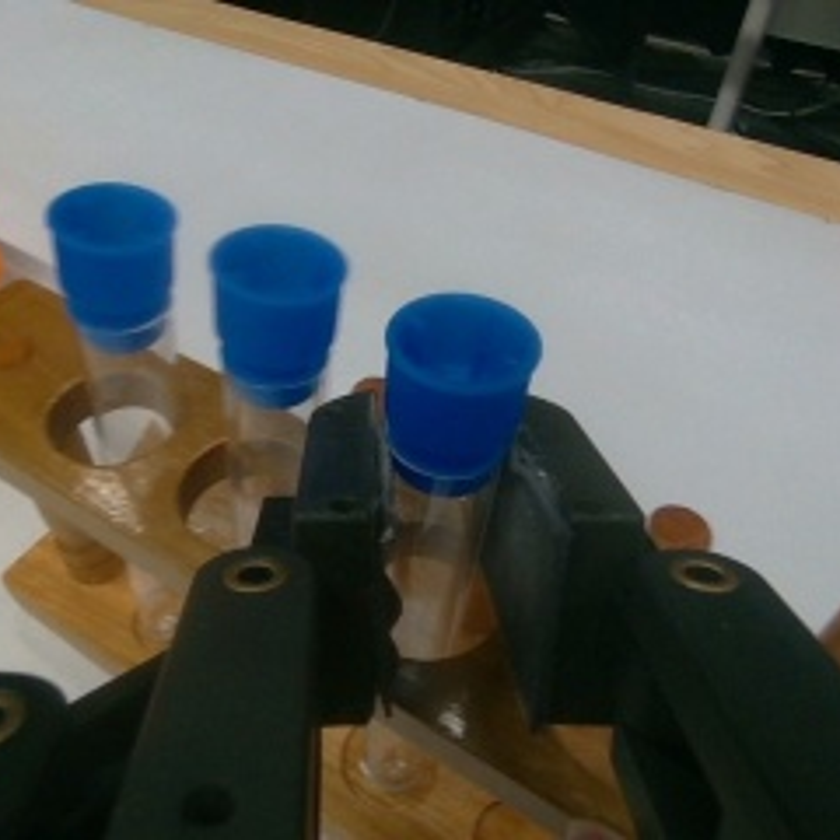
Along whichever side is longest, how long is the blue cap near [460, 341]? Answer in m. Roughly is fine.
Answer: 0.02 m.
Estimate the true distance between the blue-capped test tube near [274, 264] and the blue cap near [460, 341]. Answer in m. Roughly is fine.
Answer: 0.03 m.
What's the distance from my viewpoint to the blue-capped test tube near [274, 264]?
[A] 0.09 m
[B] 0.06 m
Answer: A
